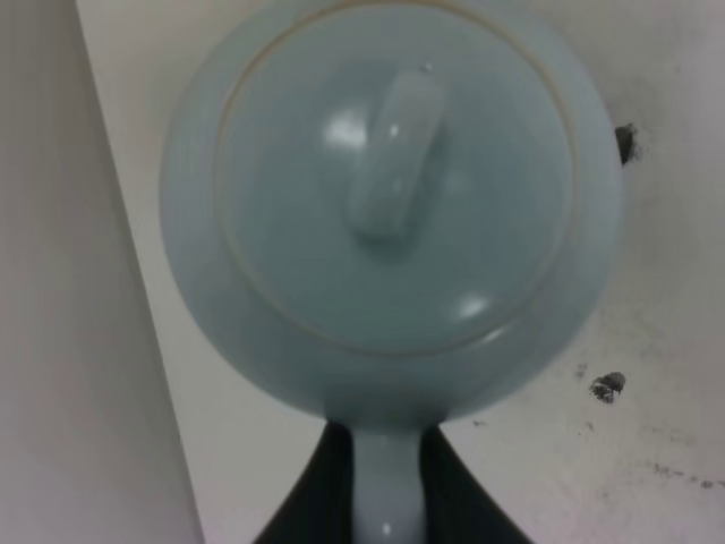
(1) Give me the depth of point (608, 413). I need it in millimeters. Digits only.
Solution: 203
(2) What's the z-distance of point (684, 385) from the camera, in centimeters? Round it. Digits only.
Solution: 19
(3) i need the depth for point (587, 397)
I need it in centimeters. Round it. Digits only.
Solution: 21
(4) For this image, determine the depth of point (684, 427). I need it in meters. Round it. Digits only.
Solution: 0.19
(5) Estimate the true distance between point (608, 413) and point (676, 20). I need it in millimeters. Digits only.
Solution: 108
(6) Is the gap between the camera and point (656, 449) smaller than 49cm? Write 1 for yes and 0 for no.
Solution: 1
